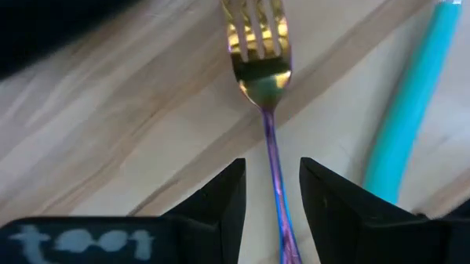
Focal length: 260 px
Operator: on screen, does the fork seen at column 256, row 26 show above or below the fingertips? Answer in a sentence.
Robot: The fork seen at column 256, row 26 appears above the fingertips in the photo.
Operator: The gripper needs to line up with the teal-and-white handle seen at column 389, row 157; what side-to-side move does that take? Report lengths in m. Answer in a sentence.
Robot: The sideways correction needed to align the end effector with the teal-and-white handle seen at column 389, row 157 is 0.074 metres right.
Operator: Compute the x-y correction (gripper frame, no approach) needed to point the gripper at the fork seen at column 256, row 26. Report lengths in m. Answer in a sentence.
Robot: The in-plane displacement from the gripper axis to the fork seen at column 256, row 26 amounts to 0.008 metres left and 0.059 metres up.
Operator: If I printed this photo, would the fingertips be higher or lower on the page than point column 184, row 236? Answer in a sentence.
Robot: In the photo, the fingertips appear higher than point column 184, row 236.
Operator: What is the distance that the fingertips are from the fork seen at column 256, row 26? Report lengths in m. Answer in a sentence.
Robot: Measured from the fingertips, the fork seen at column 256, row 26 is 0.066 metres away.
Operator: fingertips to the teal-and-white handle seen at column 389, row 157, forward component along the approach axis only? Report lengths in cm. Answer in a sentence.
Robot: Projected onto the approach axis, the distance from the fingertips to the teal-and-white handle seen at column 389, row 157 comes to 4.4 centimetres.
